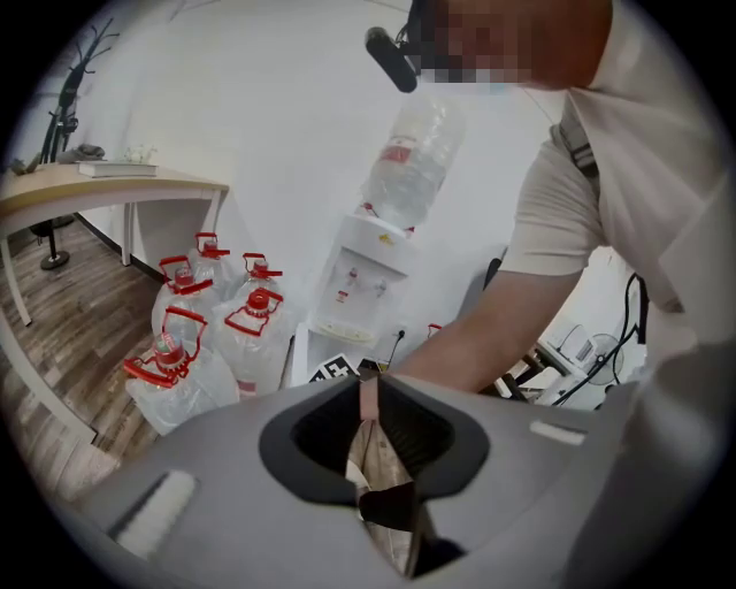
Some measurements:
Ranking the dispenser at pixel [366, 270] and point [378, 320] by depth, the farther comes out as point [378, 320].
Measured from the camera, point [274, 237] is 73.8cm away.
For point [412, 307] versus point [254, 262], closer to the camera is point [254, 262].
In camera coordinates, point [251, 395] has a depth of 49.1cm.
The actual distance between point [254, 262] and point [251, 395] is close to 51.5cm.
